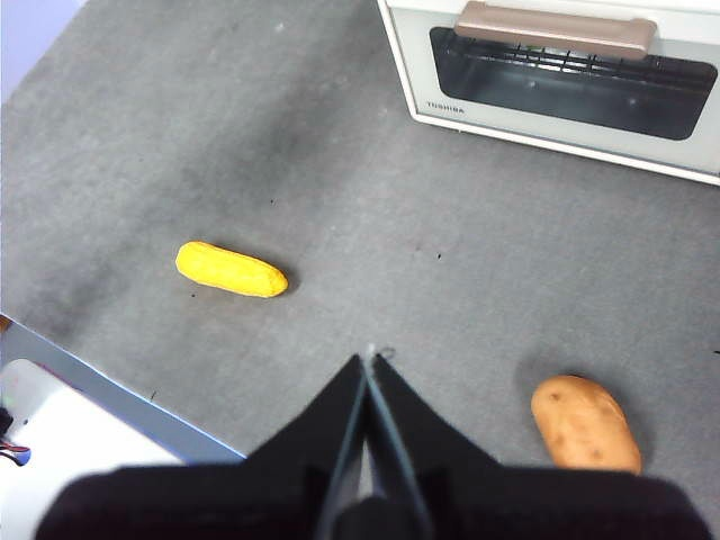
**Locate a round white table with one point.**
The camera can't see the round white table from here.

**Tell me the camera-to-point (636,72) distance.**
approximately 15.2 in

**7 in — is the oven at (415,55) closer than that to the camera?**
no

